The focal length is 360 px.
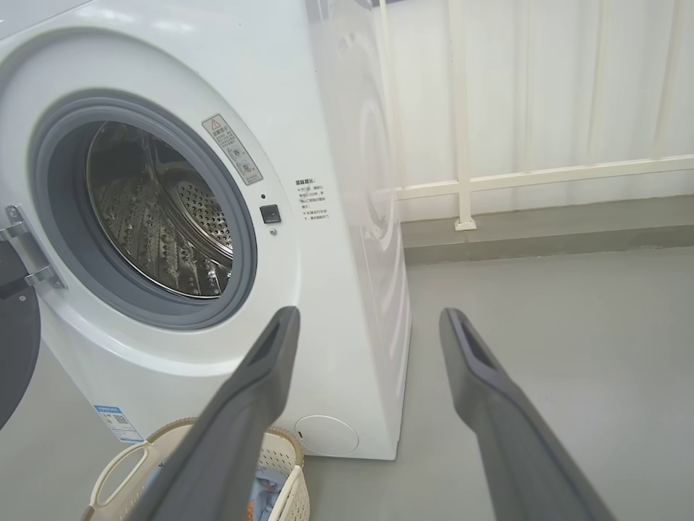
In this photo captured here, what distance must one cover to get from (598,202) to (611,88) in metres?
0.395

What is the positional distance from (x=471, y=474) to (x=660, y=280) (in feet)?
2.553

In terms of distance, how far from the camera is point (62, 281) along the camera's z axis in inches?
22.28

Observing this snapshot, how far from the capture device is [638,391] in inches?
24.19

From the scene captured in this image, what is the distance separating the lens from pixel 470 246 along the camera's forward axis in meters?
1.197

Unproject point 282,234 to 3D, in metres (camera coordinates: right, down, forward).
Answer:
(-0.080, -0.032, 0.443)

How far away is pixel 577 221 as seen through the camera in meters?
1.167

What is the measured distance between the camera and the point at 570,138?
115.7 centimetres

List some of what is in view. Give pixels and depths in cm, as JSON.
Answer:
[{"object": "white railing", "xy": [583, 171], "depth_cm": 115.4}]

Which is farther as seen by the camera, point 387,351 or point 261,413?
point 387,351

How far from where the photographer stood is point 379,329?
51.3 cm

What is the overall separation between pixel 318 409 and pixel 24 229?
0.512m

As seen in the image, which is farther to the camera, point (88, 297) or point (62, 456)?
point (62, 456)

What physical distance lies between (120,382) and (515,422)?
0.734 m

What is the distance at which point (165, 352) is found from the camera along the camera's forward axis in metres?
0.587

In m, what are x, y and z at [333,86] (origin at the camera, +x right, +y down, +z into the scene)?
(-0.014, -0.177, 0.376)

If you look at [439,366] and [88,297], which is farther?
[439,366]

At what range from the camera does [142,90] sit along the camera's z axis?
0.406 metres
